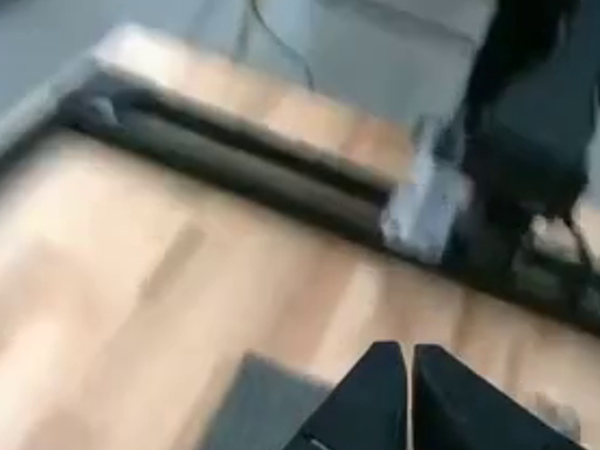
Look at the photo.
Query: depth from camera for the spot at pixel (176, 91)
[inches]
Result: Roughly 25.8 inches from the viewpoint.
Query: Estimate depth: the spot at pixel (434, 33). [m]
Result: Around 2.663 meters.
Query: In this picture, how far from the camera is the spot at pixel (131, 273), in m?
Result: Roughly 0.505 meters.
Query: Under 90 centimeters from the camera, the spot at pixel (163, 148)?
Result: yes
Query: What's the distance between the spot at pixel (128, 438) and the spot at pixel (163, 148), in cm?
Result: 25.7 centimeters or so.
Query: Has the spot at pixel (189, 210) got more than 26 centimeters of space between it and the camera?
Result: yes
